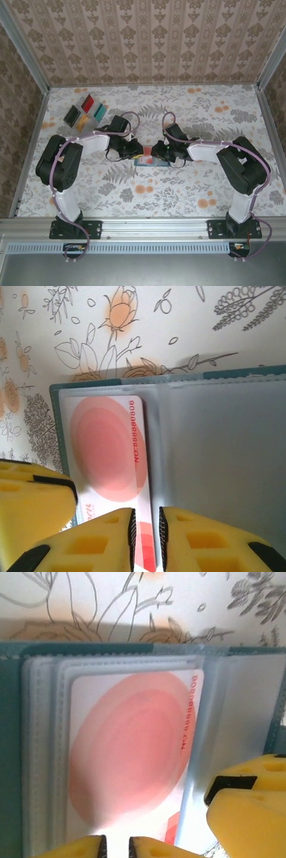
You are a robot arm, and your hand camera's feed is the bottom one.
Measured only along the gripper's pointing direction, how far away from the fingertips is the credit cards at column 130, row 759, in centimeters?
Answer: 1.7 cm
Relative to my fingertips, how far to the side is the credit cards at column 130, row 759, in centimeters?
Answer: 0.4 cm right
